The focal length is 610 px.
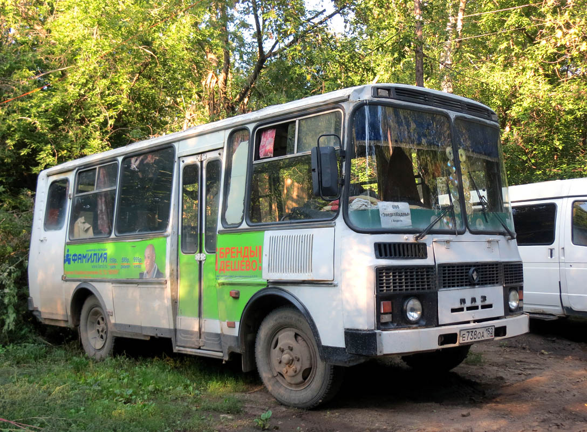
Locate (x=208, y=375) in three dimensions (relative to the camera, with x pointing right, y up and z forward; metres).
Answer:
(-1.01, -1.90, 7.32)

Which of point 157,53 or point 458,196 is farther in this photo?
point 157,53

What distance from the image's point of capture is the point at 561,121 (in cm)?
1441

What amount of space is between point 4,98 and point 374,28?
8.79 metres

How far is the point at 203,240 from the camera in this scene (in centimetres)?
691

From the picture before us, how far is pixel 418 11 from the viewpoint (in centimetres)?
1252

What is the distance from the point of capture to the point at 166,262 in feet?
23.9

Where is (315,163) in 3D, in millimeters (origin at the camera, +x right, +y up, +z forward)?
(184, 439, 5164)

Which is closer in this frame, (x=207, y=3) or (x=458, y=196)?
(x=458, y=196)

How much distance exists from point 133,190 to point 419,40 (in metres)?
6.91

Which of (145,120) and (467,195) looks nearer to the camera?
(467,195)

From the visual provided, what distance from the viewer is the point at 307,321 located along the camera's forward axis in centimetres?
550

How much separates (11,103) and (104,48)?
8.59 feet

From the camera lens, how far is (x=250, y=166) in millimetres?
6359

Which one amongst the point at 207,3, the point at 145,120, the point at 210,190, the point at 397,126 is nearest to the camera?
the point at 397,126

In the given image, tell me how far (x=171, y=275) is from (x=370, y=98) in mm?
3339

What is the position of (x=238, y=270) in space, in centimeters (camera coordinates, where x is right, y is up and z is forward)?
(-57, -56, 636)

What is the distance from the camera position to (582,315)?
29.4 ft

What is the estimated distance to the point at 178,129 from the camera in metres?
16.5

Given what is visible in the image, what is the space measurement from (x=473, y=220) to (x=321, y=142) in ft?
5.53

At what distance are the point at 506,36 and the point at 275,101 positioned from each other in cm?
749

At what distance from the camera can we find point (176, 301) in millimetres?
7258

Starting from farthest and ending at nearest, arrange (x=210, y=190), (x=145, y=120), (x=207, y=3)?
(x=145, y=120), (x=207, y=3), (x=210, y=190)
